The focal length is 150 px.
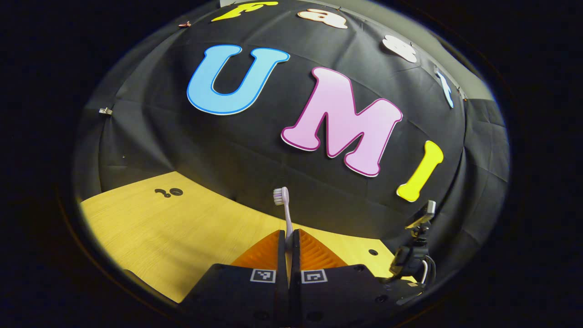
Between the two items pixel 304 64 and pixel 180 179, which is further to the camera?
pixel 180 179

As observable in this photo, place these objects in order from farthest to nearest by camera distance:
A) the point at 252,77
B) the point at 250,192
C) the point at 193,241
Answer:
the point at 250,192
the point at 252,77
the point at 193,241

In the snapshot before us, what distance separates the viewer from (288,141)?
1.308ft

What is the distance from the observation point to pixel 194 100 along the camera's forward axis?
1.124ft

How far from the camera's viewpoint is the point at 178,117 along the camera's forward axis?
14.50 inches

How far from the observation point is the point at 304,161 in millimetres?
422

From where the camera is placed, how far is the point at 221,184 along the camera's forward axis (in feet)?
1.563

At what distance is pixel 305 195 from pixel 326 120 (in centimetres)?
27.4

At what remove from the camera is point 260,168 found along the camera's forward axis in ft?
1.422

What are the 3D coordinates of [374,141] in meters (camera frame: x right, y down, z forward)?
(0.262, -0.092, 0.396)

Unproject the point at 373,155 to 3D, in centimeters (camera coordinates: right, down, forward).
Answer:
(26.3, -4.4, 40.8)

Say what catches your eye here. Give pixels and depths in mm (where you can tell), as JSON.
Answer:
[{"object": "toothbrush", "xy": [285, 197], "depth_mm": 171}, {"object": "tabletop", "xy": [150, 228]}, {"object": "cloth wall", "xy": [255, 150], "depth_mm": 413}]

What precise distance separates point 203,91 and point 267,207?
498 mm

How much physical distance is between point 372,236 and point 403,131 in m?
0.543

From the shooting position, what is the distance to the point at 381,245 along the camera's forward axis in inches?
20.61

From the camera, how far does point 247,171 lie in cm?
44.1

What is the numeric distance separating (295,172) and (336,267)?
0.369 meters

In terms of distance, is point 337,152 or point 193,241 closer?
point 193,241
